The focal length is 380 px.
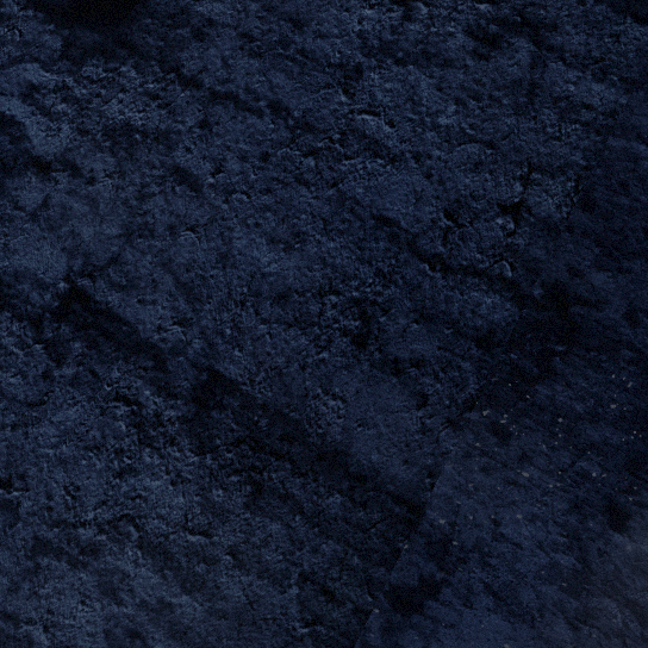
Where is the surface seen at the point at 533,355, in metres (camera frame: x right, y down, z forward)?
(1.86, 0.28, 3.27)

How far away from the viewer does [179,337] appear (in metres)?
1.15

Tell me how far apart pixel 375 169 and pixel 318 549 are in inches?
42.9

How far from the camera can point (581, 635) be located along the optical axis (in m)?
2.81

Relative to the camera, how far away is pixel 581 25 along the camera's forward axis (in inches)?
44.0

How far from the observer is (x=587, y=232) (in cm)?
336

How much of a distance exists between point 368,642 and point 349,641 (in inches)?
114

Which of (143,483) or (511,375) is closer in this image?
(143,483)

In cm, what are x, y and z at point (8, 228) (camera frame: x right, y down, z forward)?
(-100, -30, 128)

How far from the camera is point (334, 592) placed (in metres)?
0.99

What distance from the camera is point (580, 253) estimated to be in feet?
11.0

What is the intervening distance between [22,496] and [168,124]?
120 cm

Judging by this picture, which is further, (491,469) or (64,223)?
(491,469)

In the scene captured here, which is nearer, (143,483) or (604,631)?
(143,483)

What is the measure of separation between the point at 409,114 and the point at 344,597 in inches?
54.3

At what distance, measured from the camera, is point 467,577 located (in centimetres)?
310

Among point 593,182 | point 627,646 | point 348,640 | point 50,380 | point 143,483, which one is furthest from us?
point 593,182

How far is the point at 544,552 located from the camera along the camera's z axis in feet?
9.96

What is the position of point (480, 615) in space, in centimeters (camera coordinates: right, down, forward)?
(131, 243, 304)

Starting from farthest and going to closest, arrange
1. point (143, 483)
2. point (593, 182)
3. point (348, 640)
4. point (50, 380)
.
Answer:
point (593, 182)
point (50, 380)
point (143, 483)
point (348, 640)

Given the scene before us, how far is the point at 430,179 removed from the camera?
3.66 feet

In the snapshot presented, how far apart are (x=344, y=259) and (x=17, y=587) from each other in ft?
4.34

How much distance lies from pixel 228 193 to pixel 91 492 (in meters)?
0.96
